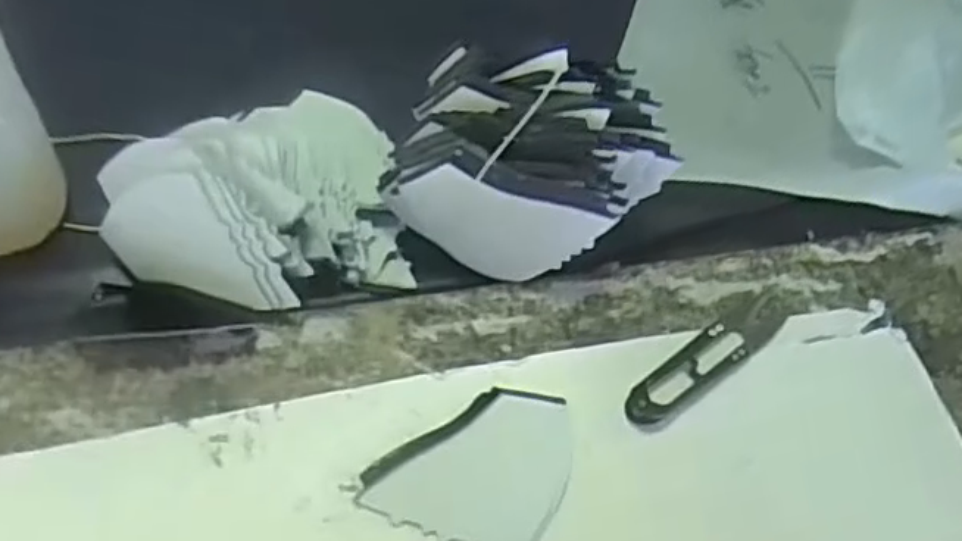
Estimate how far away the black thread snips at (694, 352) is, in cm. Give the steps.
Edges: (627, 417), (777, 303)
Physical span: about 8.7 cm
Span in the image = sqrt((777 - 627)^2 + (417 - 303)^2) = 188 px
Focal length: about 930 px
Distance = focal length * physical span / span in the image = 930 * 8.7 / 188 = 43.0 cm
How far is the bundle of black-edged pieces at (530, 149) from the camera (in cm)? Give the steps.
Edges: (393, 163), (681, 163)
Physical span: about 14.0 cm
Span in the image = 681 - 393 = 288 px
Distance = focal length * physical span / span in the image = 930 * 14.0 / 288 = 45.2 cm
